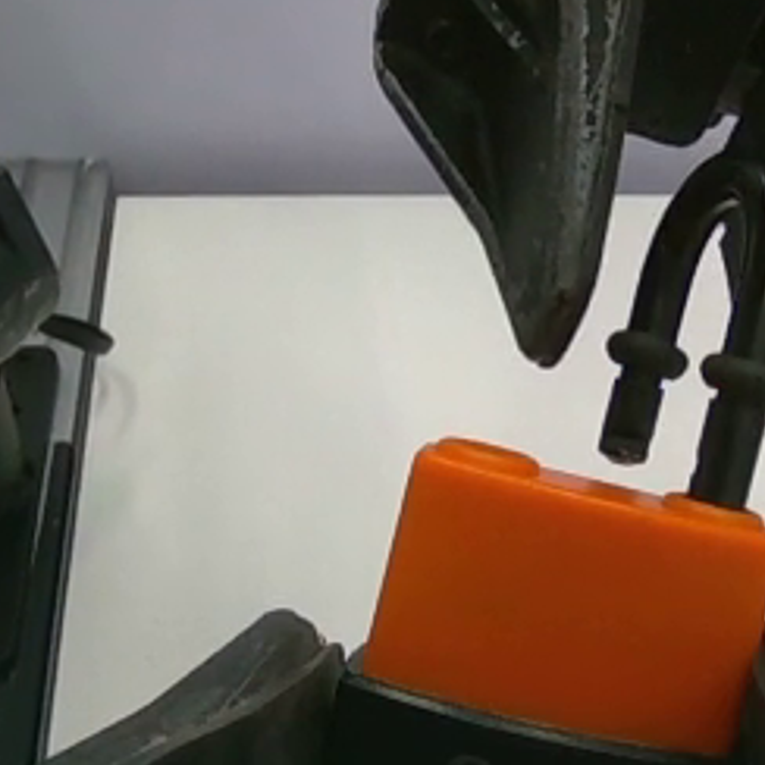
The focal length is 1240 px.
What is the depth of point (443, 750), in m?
0.131
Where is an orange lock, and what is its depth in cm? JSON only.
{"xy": [553, 597], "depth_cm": 13.2}
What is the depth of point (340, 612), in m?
0.510
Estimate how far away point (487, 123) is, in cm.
18.2
